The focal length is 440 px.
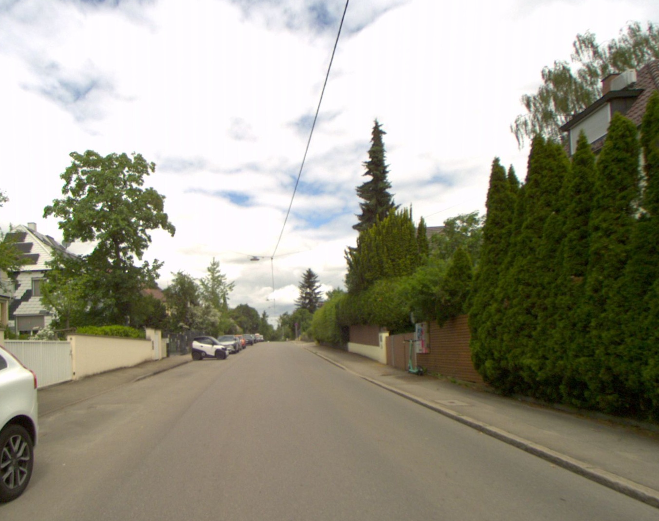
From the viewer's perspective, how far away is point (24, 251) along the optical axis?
31.9 metres

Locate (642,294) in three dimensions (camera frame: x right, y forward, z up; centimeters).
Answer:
(415, 702, -56)

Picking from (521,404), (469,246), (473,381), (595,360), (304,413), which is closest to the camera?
(595,360)

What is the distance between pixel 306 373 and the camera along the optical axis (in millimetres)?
17490

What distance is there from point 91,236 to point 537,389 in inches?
996

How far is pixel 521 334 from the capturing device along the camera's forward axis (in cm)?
936

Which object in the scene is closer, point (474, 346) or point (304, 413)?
point (304, 413)

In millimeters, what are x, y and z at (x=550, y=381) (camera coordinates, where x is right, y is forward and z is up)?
(3811, 8537, -2225)

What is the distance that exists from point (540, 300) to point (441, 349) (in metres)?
5.49

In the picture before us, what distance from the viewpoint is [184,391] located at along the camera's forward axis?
12431mm

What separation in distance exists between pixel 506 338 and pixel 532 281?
124 centimetres

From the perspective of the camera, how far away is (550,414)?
882cm

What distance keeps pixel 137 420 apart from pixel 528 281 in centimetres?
815

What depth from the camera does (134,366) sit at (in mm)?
20013

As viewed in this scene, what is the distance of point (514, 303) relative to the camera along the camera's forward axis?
9.63 m

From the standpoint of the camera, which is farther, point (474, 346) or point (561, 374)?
point (474, 346)

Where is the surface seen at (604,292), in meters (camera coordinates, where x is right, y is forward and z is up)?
(3.94, 7.48, -0.55)

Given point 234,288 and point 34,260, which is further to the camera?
point 234,288

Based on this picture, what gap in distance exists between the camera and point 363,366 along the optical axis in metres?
19.3

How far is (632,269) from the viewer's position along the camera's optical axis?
7.27 meters

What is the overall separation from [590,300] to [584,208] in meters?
1.63

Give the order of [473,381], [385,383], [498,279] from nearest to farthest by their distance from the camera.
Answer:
[498,279] < [473,381] < [385,383]

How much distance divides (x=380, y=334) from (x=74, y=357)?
12.9 m
